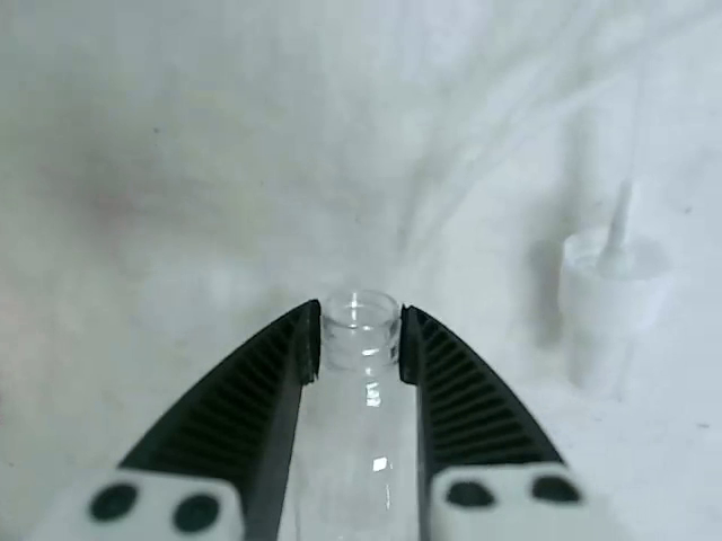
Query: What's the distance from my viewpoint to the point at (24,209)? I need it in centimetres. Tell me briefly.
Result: Maybe 13.8 centimetres.
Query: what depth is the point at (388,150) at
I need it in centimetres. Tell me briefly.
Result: 12.8 centimetres or so.
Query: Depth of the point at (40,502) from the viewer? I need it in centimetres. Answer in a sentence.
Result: The depth is 18.5 centimetres.
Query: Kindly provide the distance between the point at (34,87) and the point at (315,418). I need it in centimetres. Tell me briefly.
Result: 11.9 centimetres
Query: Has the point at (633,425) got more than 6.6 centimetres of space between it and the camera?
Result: Yep
